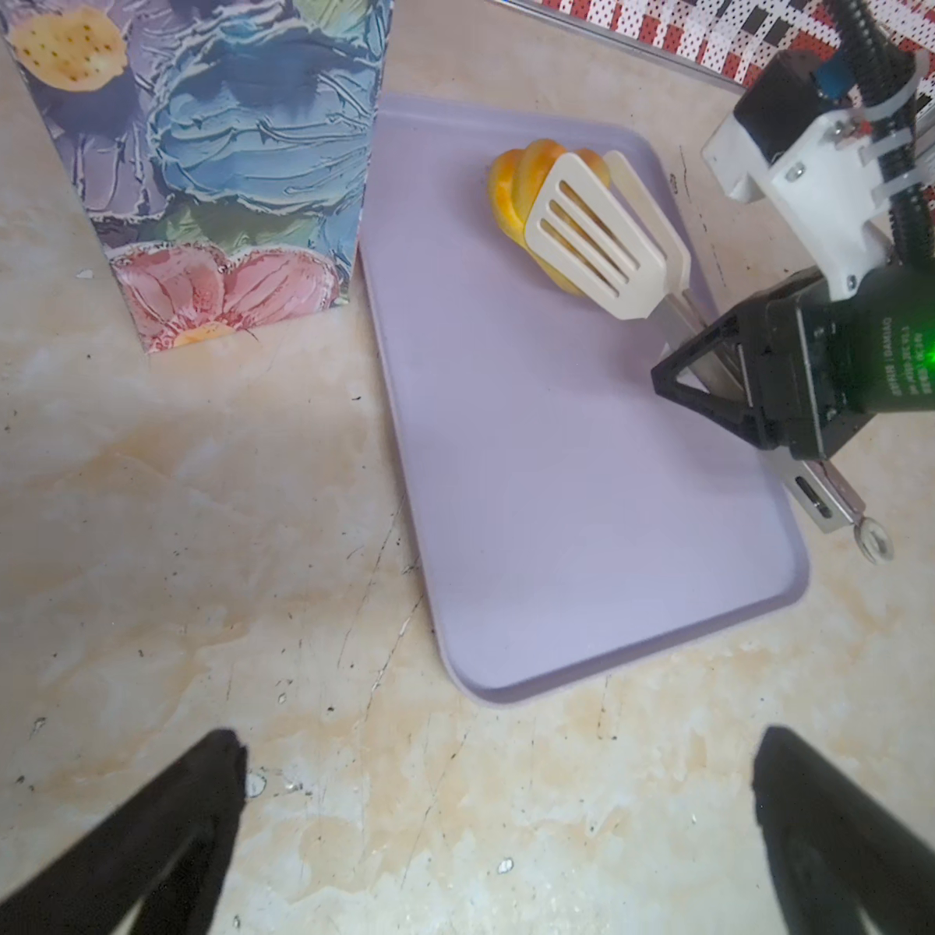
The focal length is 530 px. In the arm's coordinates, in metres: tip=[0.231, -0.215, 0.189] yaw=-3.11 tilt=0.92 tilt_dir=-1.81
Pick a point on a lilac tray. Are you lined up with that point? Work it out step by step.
Lilac tray: pixel (547, 527)
Where the gripper would land if it went straight down: (366, 728)
Error right in the image ≈ 0.096 m
Error up in the image ≈ 0.099 m
Image right, in the arm's axes = (cos(yaw), sin(yaw)) = (cos(-3.11), sin(-3.11)) = (-1.000, -0.032)
Image up, in the arm's axes = (-sin(yaw), cos(yaw)) = (0.032, -1.000)
Move = error right × image right + error up × image up = 0.096 × (-1.000, -0.032) + 0.099 × (0.032, -1.000) = (-0.093, -0.102) m
New position = tip + move = (0.231, -0.215) + (-0.093, -0.102) = (0.138, -0.317) m
Length of the move = √((-0.093)² + (-0.102)²) = 0.138 m
Lined up (within 0.02 m)? 0.138 ≥ 0.02, so no
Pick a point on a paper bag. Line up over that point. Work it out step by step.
Paper bag: pixel (224, 161)
Where the gripper would land if it went straight down: (366, 728)
Error right in the image ≈ -0.084 m
Error up in the image ≈ 0.186 m
Image right, in the arm's axes = (cos(yaw), sin(yaw)) = (cos(-3.11), sin(-3.11)) = (-1.000, -0.032)
Image up, in the arm's axes = (-sin(yaw), cos(yaw)) = (0.032, -1.000)
Move = error right × image right + error up × image up = -0.084 × (-1.000, -0.032) + 0.186 × (0.032, -1.000) = (0.090, -0.183) m
New position = tip + move = (0.231, -0.215) + (0.090, -0.183) = (0.321, -0.398) m
Length of the move = √(0.090² + (-0.183)²) = 0.204 m
Lined up before moving (within 0.02 m)? 0.204 ≥ 0.02, so no
